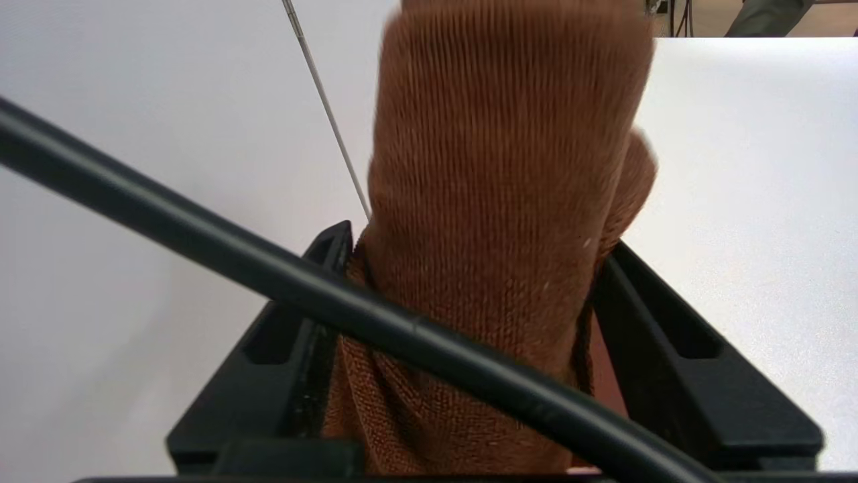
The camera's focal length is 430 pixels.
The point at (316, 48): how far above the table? 15.3 cm
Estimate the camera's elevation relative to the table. 22.7 cm
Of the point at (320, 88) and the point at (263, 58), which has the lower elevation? The point at (320, 88)
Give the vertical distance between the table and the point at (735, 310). 0.0 cm
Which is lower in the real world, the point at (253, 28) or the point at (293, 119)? The point at (293, 119)
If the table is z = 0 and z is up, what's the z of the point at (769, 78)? 0.0 cm
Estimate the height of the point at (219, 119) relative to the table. 15.1 cm
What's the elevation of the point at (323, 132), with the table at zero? 11.1 cm
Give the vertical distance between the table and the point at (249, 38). 17.4 cm
